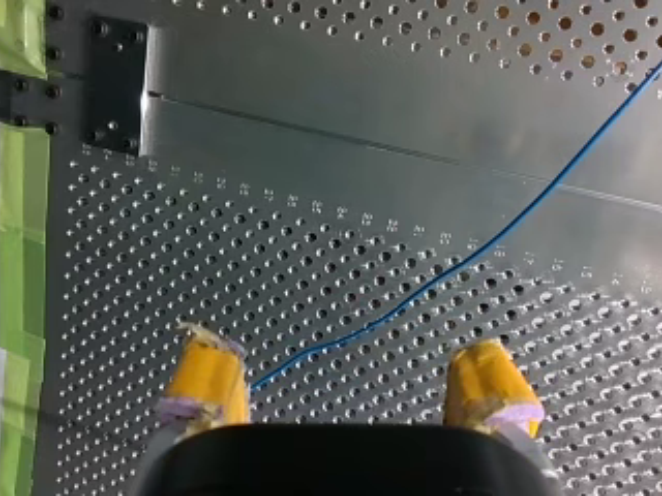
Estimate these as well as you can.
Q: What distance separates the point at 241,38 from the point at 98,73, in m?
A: 0.12 metres
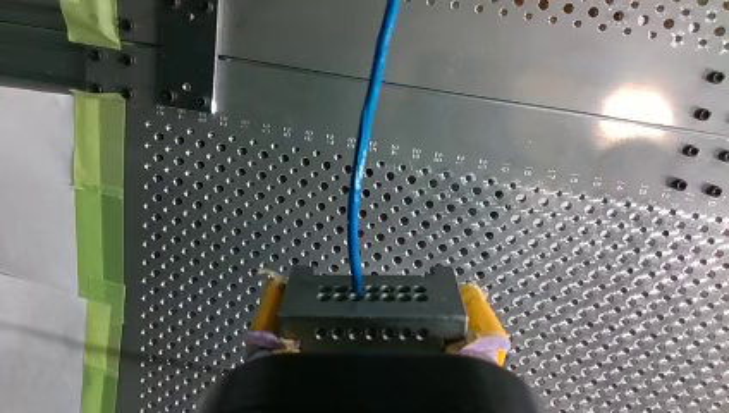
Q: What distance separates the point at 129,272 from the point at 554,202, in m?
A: 0.42 metres
